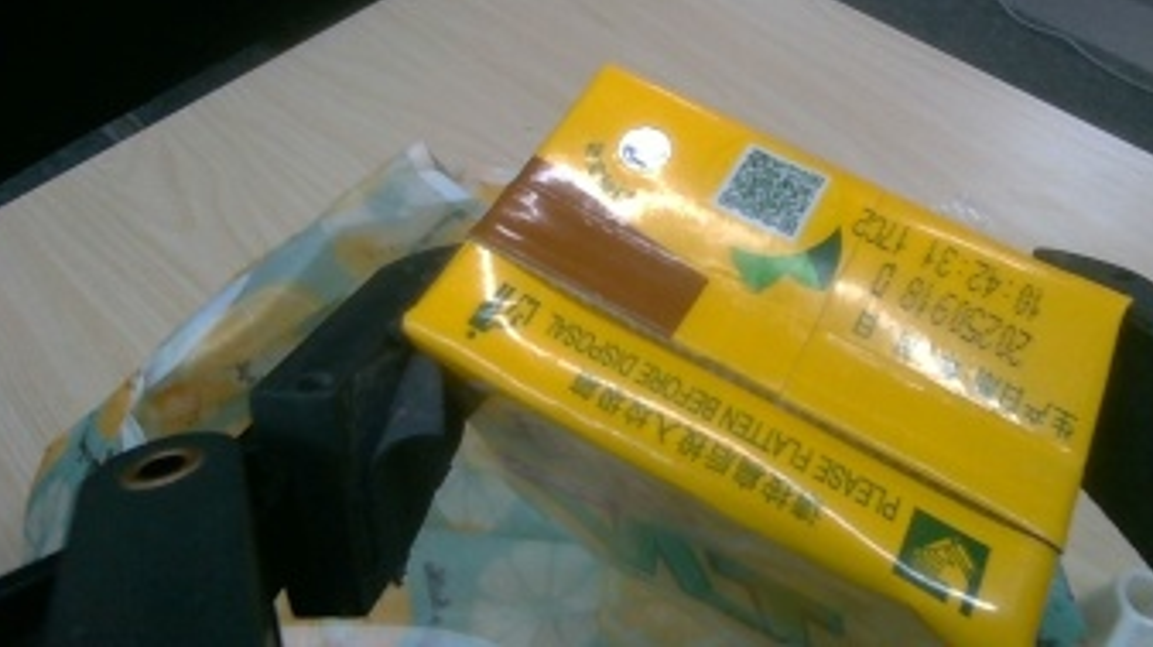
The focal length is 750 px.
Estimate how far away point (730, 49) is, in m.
0.437
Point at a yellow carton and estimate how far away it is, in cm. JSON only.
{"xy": [802, 347], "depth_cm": 7.1}
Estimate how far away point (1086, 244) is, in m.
0.352
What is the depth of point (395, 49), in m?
0.438
